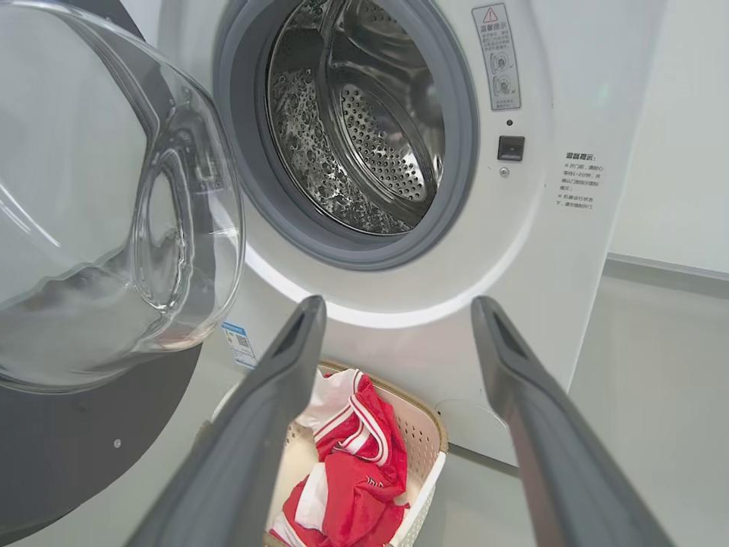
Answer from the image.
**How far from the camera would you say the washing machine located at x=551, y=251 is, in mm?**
327 mm

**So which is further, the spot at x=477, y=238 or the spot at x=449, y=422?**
the spot at x=449, y=422

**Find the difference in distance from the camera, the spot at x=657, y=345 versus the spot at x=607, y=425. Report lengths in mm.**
141 mm

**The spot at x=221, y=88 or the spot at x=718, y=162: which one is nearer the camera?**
the spot at x=221, y=88

